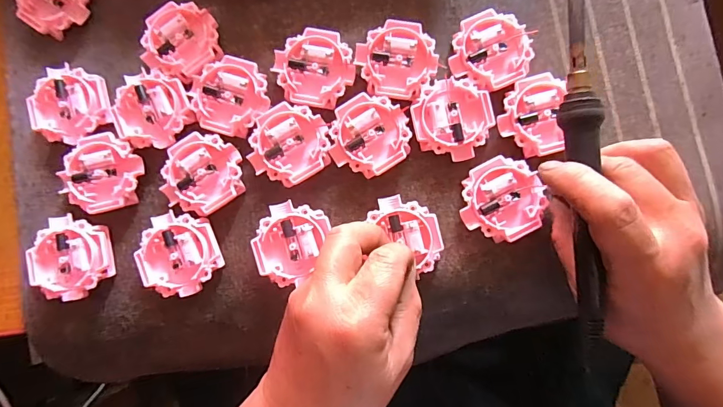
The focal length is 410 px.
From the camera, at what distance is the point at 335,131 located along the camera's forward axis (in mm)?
272

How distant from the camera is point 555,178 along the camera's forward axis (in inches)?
8.09

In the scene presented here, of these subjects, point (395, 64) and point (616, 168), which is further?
point (395, 64)

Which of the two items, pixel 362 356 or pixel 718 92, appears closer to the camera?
pixel 362 356

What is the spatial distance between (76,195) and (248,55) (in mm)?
150

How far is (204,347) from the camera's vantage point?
290 mm

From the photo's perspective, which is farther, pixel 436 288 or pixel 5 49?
pixel 5 49

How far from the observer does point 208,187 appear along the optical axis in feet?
0.913

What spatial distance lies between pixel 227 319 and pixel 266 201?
3.36 inches

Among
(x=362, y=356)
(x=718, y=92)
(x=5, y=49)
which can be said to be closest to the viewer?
(x=362, y=356)

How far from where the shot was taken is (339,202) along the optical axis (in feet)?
0.922

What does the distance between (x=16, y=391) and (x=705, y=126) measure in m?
0.774

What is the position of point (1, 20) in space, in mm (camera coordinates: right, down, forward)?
(-273, -139, 313)

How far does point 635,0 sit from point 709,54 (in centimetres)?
6.2

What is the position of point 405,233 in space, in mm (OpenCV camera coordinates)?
(28, 19, 262)

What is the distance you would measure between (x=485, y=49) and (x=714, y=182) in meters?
0.176

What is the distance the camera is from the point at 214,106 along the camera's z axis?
0.917ft

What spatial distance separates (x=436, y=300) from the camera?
27.7 centimetres

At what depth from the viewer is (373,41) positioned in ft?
0.901

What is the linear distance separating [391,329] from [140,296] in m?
0.177

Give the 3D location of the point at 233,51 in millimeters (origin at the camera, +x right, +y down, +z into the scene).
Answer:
(-92, -109, 293)

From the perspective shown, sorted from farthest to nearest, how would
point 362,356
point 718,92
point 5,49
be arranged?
point 5,49 → point 718,92 → point 362,356

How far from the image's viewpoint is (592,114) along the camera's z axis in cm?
21.1
